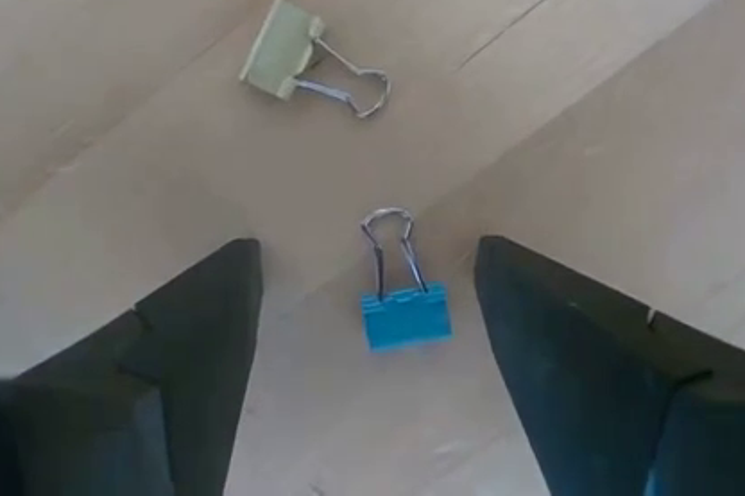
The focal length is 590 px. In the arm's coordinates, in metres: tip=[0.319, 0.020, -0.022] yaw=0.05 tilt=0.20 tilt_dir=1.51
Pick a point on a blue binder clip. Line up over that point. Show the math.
Blue binder clip: pixel (407, 307)
Where the gripper would land: (362, 274)
Gap right in the image ≈ 0.006 m
Gap up in the image ≈ -0.001 m
Image right, in the arm's axes = (cos(yaw), sin(yaw)) = (cos(0.05), sin(0.05)) = (0.999, 0.050)
Image up, in the arm's axes = (-sin(yaw), cos(yaw)) = (-0.050, 0.999)
Move = gap right × image right + gap up × image up = 0.006 × (0.999, 0.050) + (-0.001) × (-0.050, 0.999) = (0.006, -0.001) m
New position = tip + move = (0.319, 0.020) + (0.006, -0.001) = (0.325, 0.019) m
Distance to move = √(0.006² + (-0.001)²) = 0.006 m
Lined up already (within 0.02 m)? 0.006 < 0.02, so yes
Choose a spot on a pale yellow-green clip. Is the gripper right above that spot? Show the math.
Pale yellow-green clip: pixel (282, 49)
Where the gripper would land: (362, 274)
Gap right in the image ≈ -0.015 m
Gap up in the image ≈ 0.040 m
Image right, in the arm's axes = (cos(yaw), sin(yaw)) = (cos(0.05), sin(0.05)) = (0.999, 0.050)
Image up, in the arm's axes = (-sin(yaw), cos(yaw)) = (-0.050, 0.999)
Move = gap right × image right + gap up × image up = -0.015 × (0.999, 0.050) + 0.040 × (-0.050, 0.999) = (-0.017, 0.039) m
New position = tip + move = (0.319, 0.020) + (-0.017, 0.039) = (0.302, 0.059) m
Distance to move = √((-0.017)² + 0.039²) = 0.043 m
Lined up (within 0.02 m)? 0.043 ≥ 0.02, so no
